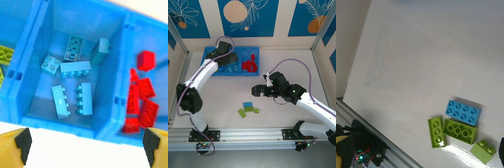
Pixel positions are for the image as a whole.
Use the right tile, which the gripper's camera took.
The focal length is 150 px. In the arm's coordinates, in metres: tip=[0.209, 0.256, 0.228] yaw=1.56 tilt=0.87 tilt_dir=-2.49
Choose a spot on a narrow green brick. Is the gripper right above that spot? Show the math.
Narrow green brick: pixel (436, 132)
Spot straight below the gripper: (496, 127)
Offset right in the picture ≈ -0.122 m
Offset up in the picture ≈ -0.013 m
Picture right, in the arm's axes = (cos(yaw), sin(yaw)) = (cos(1.56), sin(1.56)) = (0.011, 1.000)
Picture up, in the arm's axes = (-sin(yaw), cos(yaw)) = (-1.000, 0.011)
Move = offset right * picture right + offset up * picture up = -0.122 * (0.011, 1.000) + (-0.013) * (-1.000, 0.011) = (0.012, -0.122) m
Goal = tip + move = (0.209, 0.256) + (0.012, -0.122) = (0.221, 0.134) m
Distance to move = sqrt(0.012^2 + (-0.122)^2) = 0.123 m
Lined up (within 0.02 m)? 0.123 >= 0.02, so no
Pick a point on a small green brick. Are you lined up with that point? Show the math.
Small green brick: pixel (482, 151)
Spot straight below the gripper: (496, 127)
Offset right in the picture ≈ -0.018 m
Offset up in the picture ≈ -0.037 m
Picture right, in the arm's axes = (cos(yaw), sin(yaw)) = (cos(1.56), sin(1.56)) = (0.011, 1.000)
Picture up, in the arm's axes = (-sin(yaw), cos(yaw)) = (-1.000, 0.011)
Move = offset right * picture right + offset up * picture up = -0.018 * (0.011, 1.000) + (-0.037) * (-1.000, 0.011) = (0.037, -0.018) m
Goal = tip + move = (0.209, 0.256) + (0.037, -0.018) = (0.246, 0.238) m
Distance to move = sqrt(0.037^2 + (-0.018)^2) = 0.041 m
Lined up (within 0.02 m)? 0.041 >= 0.02, so no
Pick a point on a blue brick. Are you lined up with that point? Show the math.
Blue brick: pixel (463, 112)
Spot straight below the gripper: (496, 127)
Offset right in the picture ≈ -0.053 m
Offset up in the picture ≈ 0.027 m
Picture right, in the arm's axes = (cos(yaw), sin(yaw)) = (cos(1.56), sin(1.56)) = (0.011, 1.000)
Picture up, in the arm's axes = (-sin(yaw), cos(yaw)) = (-1.000, 0.011)
Move = offset right * picture right + offset up * picture up = -0.053 * (0.011, 1.000) + 0.027 * (-1.000, 0.011) = (-0.028, -0.053) m
Goal = tip + move = (0.209, 0.256) + (-0.028, -0.053) = (0.181, 0.203) m
Distance to move = sqrt((-0.028)^2 + (-0.053)^2) = 0.060 m
Lined up (within 0.02 m)? 0.060 >= 0.02, so no
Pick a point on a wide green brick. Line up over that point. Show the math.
Wide green brick: pixel (460, 131)
Spot straight below the gripper: (496, 127)
Offset right in the picture ≈ -0.061 m
Offset up in the picture ≈ -0.008 m
Picture right, in the arm's axes = (cos(yaw), sin(yaw)) = (cos(1.56), sin(1.56)) = (0.011, 1.000)
Picture up, in the arm's axes = (-sin(yaw), cos(yaw)) = (-1.000, 0.011)
Move = offset right * picture right + offset up * picture up = -0.061 * (0.011, 1.000) + (-0.008) * (-1.000, 0.011) = (0.007, -0.061) m
Goal = tip + move = (0.209, 0.256) + (0.007, -0.061) = (0.216, 0.195) m
Distance to move = sqrt(0.007^2 + (-0.061)^2) = 0.061 m
Lined up before the move (within 0.02 m)? 0.061 >= 0.02, so no
